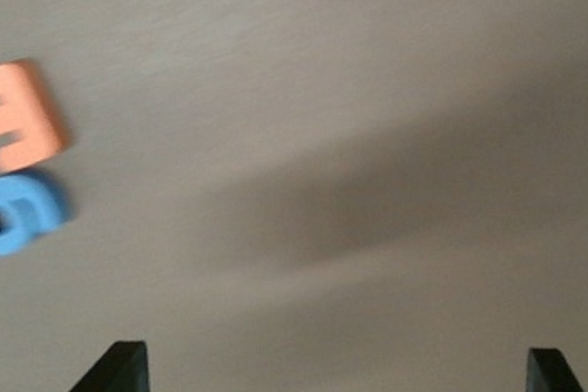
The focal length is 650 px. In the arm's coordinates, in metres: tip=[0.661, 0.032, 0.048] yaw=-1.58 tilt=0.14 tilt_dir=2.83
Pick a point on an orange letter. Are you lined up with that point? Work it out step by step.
Orange letter: pixel (14, 112)
Where the gripper would land: (354, 286)
Error right in the picture ≈ -0.104 m
Error up in the picture ≈ 0.062 m
Picture right, in the arm's axes = (cos(yaw), sin(yaw)) = (cos(-1.58), sin(-1.58)) = (-0.009, -1.000)
Picture up, in the arm's axes = (-sin(yaw), cos(yaw)) = (1.000, -0.009)
Move = error right × picture right + error up × picture up = -0.104 × (-0.009, -1.000) + 0.062 × (1.000, -0.009) = (0.063, 0.103) m
New position = tip + move = (0.661, 0.032) + (0.063, 0.103) = (0.724, 0.135) m
Length of the move = √(0.063² + 0.103²) = 0.121 m
Lined up (within 0.02 m)? 0.121 ≥ 0.02, so no
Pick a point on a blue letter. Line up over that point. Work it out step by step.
Blue letter: pixel (2, 211)
Where the gripper would land: (354, 286)
Error right in the picture ≈ -0.115 m
Error up in the picture ≈ 0.029 m
Picture right, in the arm's axes = (cos(yaw), sin(yaw)) = (cos(-1.58), sin(-1.58)) = (-0.009, -1.000)
Picture up, in the arm's axes = (-sin(yaw), cos(yaw)) = (1.000, -0.009)
Move = error right × picture right + error up × picture up = -0.115 × (-0.009, -1.000) + 0.029 × (1.000, -0.009) = (0.030, 0.115) m
New position = tip + move = (0.661, 0.032) + (0.030, 0.115) = (0.691, 0.147) m
Length of the move = √(0.030² + 0.115²) = 0.119 m
Lined up before the move (within 0.02 m)? 0.119 ≥ 0.02, so no
